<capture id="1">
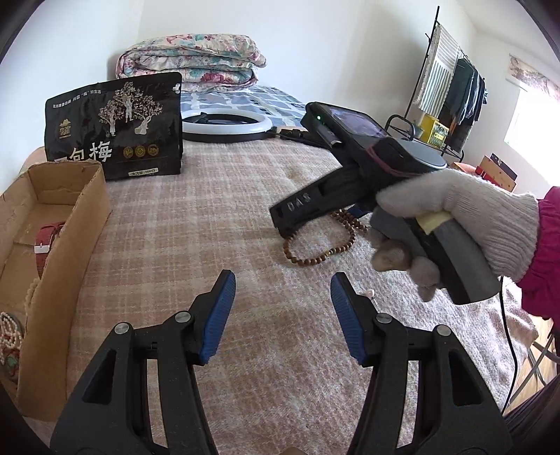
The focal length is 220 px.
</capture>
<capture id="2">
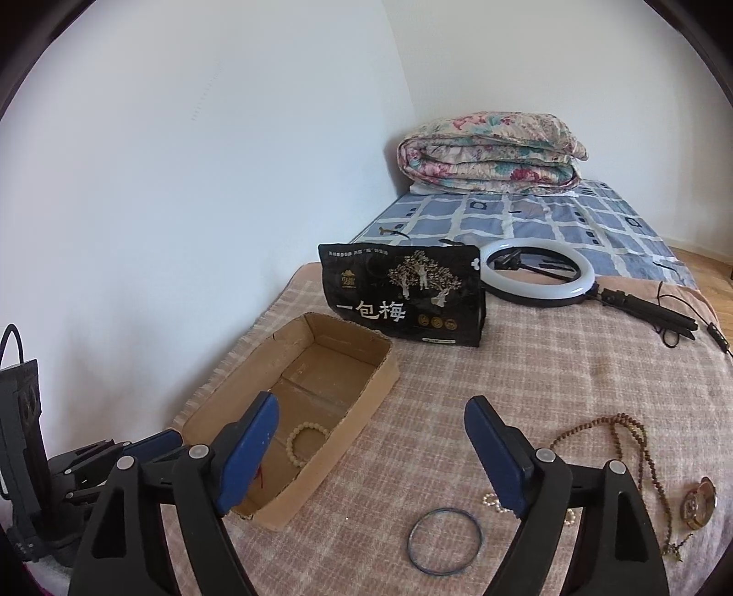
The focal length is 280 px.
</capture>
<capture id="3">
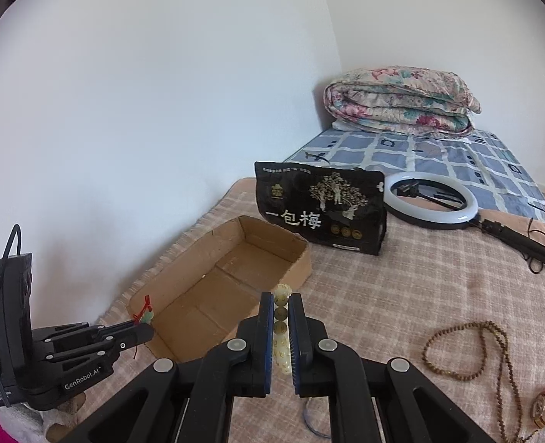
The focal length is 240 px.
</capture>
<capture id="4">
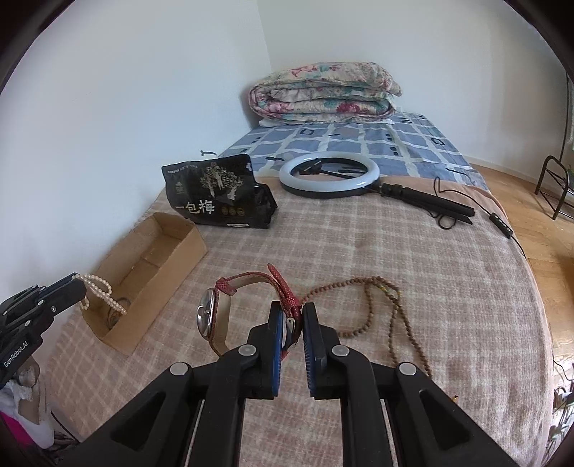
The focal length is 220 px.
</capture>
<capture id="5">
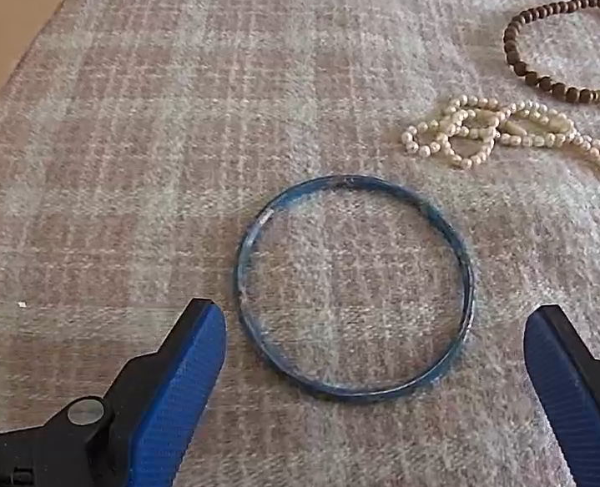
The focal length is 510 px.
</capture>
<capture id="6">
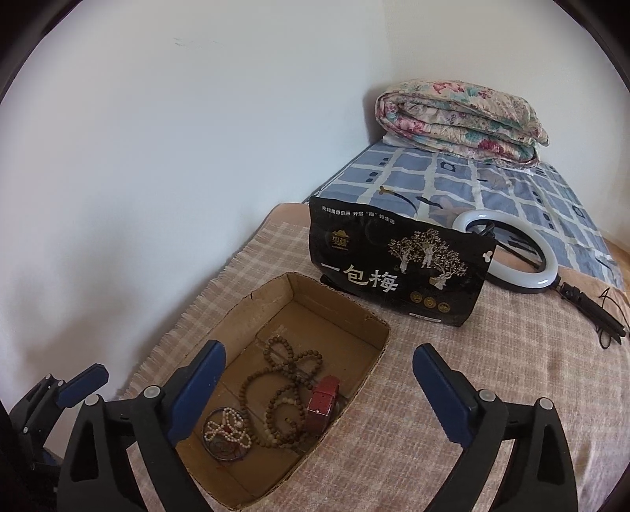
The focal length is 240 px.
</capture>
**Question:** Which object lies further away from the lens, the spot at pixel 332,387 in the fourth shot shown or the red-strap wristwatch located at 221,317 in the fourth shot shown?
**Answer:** The red-strap wristwatch located at 221,317 in the fourth shot shown.

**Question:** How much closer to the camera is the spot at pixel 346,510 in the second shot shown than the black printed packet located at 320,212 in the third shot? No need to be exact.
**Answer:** 0.15 m.

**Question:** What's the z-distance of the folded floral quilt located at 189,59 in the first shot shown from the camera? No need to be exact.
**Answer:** About 0.72 m.

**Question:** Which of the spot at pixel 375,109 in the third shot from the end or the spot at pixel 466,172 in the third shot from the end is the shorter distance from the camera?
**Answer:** The spot at pixel 466,172 in the third shot from the end.

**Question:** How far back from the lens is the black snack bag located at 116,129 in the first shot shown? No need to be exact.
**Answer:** About 0.21 m.

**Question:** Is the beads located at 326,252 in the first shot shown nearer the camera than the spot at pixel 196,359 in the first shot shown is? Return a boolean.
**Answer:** False

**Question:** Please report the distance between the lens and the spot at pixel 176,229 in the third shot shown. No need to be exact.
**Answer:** About 0.53 m.

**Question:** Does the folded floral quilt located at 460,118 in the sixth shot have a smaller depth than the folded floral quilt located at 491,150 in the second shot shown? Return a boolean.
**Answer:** True

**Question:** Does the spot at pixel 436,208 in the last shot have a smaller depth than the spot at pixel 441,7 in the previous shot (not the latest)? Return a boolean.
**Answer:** False

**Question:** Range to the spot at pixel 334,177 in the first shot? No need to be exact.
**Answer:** About 0.14 m.

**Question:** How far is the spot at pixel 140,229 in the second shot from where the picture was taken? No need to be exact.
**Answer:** About 0.31 m.

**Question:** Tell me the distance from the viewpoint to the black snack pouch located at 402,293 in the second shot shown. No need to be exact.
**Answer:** About 0.38 m.

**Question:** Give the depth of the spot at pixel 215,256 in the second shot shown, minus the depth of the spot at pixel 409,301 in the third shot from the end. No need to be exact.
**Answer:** 0.19 m.

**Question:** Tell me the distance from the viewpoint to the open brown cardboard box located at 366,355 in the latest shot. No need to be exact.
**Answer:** About 0.28 m.

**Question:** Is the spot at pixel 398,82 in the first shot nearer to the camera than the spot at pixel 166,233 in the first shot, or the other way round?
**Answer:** The spot at pixel 166,233 in the first shot.

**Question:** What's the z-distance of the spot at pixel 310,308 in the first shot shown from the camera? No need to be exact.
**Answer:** About 0.17 m.

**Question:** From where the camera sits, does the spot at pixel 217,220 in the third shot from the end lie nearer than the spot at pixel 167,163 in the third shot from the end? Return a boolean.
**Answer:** True

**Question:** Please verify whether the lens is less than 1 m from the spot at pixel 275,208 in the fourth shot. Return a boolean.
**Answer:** True

